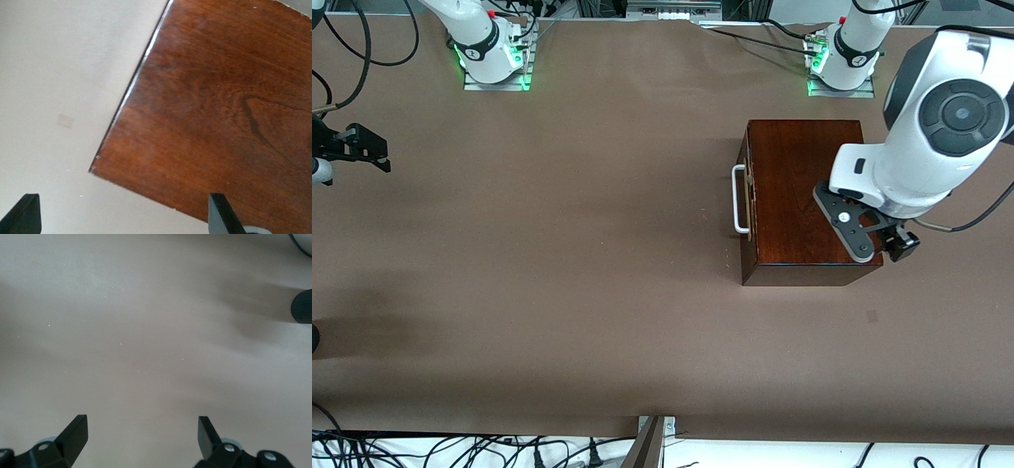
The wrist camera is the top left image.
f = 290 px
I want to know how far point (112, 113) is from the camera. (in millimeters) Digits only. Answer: 533
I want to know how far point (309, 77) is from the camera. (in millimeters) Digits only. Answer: 299
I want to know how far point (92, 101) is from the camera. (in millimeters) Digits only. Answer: 525
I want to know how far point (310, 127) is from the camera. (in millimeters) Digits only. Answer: 319
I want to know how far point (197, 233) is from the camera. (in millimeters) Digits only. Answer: 631
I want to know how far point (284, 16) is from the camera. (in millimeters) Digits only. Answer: 277
